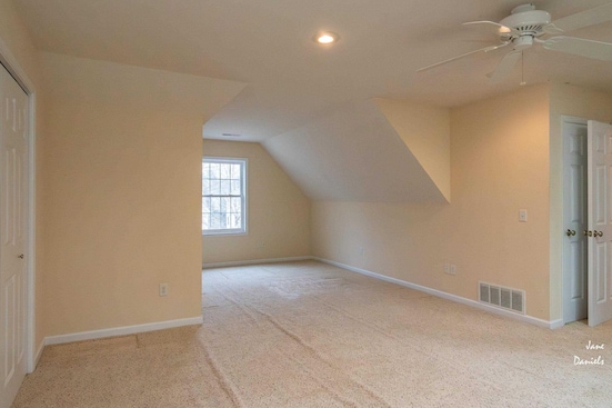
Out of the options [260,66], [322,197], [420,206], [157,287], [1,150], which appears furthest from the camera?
[322,197]

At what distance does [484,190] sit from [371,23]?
2671mm

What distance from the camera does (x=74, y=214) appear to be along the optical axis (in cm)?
340

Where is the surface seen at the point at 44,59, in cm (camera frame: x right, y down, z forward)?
(-204, -113, 291)

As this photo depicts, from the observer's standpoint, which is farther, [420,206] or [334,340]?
[420,206]

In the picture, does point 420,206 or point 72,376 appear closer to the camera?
point 72,376

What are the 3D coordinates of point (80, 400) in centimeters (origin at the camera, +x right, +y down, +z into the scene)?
(-144, 125, 242)

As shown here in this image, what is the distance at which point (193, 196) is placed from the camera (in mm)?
3878

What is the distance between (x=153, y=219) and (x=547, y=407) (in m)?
3.45

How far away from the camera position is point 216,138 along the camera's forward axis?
6880 mm

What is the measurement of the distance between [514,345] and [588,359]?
50cm

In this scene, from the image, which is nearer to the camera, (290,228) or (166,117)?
(166,117)

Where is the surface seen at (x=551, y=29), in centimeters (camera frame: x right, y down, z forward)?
(135, -96, 205)

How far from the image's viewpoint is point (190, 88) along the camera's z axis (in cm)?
350

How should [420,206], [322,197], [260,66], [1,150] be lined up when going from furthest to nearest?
1. [322,197]
2. [420,206]
3. [260,66]
4. [1,150]

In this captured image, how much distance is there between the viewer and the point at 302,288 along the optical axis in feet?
17.5

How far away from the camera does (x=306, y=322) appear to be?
3.86 meters

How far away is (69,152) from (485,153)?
14.0ft

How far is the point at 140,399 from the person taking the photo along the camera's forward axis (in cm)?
243

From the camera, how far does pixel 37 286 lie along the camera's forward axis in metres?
2.94

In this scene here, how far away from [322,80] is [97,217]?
2476 mm

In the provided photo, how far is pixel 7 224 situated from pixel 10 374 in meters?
0.93

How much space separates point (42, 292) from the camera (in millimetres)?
3202
